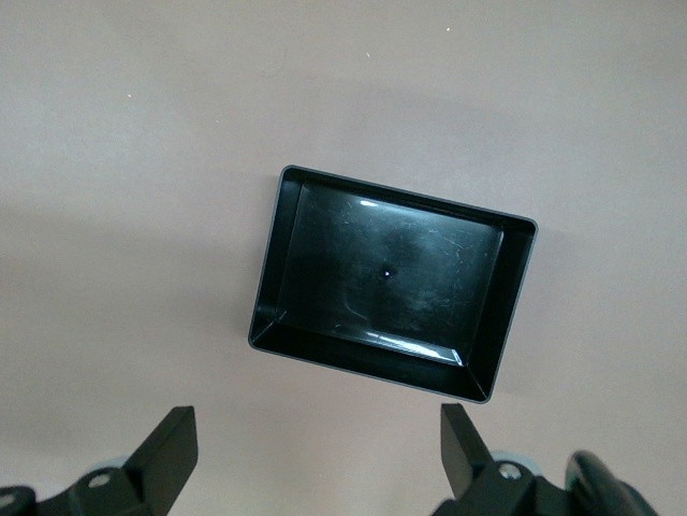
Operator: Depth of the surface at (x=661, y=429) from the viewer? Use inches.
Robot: 24.1
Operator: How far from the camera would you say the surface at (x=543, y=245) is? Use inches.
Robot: 23.6
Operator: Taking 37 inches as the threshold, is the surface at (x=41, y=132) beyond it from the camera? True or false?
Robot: false
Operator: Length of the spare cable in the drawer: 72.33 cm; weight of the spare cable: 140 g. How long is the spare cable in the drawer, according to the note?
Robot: 72.33 cm
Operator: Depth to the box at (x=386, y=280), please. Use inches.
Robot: 24.5
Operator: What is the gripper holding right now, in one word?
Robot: Nothing
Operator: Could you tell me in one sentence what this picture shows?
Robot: An empty black rectangular tray sits on a plain beige surface, with two dark gripper fingers visible at the bottom edge.
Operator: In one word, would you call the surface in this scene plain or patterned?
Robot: Plain
